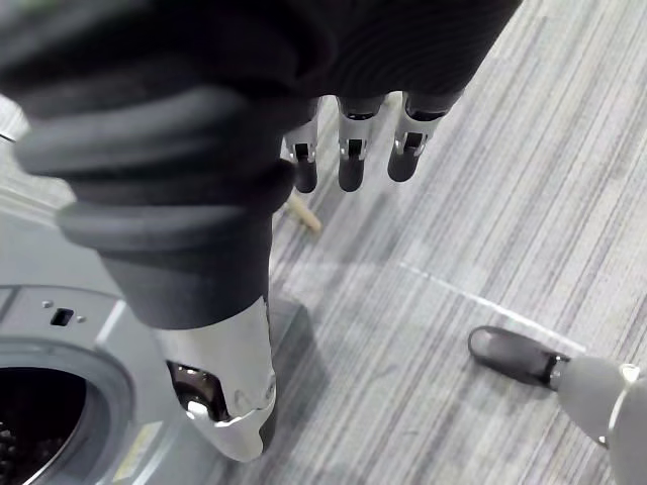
Input: Need depth of pixel <564, 125> from the camera.
Output: 56.6 cm
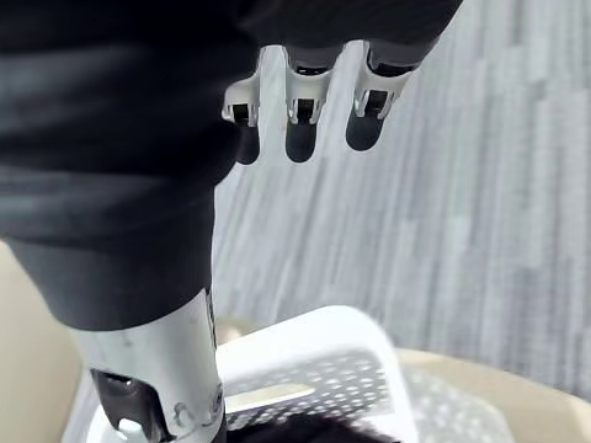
Input: Need depth of pixel <458, 110> from the camera.
Output: 84.5 cm
